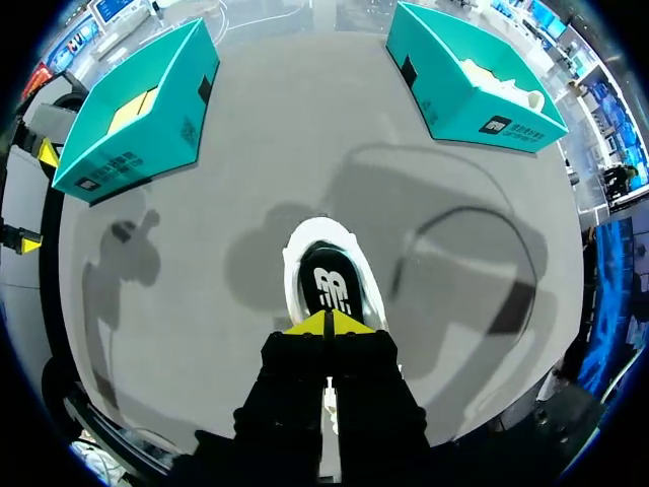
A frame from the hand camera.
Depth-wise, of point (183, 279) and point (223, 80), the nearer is point (183, 279).
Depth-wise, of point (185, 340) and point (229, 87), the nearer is point (185, 340).
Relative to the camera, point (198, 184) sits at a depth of 11 in.
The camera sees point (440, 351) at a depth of 10 in.
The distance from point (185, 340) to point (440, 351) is 15 in.
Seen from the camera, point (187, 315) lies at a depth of 10 in.
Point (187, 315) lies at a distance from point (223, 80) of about 17 in.
